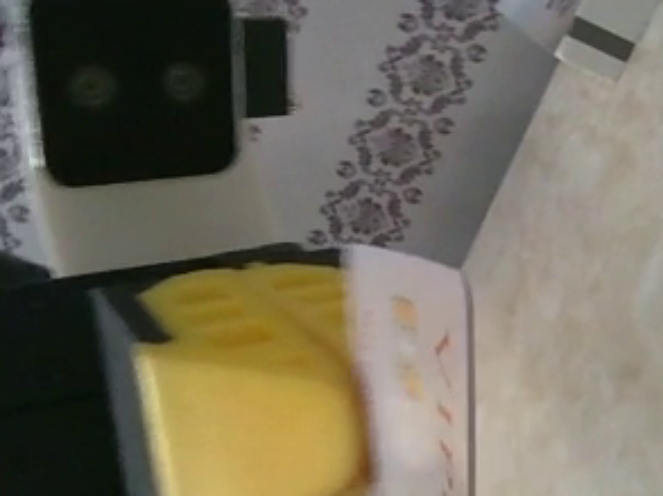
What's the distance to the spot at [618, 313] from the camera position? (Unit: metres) 0.41 metres
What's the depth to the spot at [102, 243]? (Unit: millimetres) 196 millimetres
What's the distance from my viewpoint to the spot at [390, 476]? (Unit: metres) 0.11 metres
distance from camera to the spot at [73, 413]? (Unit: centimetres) 18 centimetres
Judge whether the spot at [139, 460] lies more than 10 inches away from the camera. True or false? false
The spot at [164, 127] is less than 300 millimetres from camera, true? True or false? true
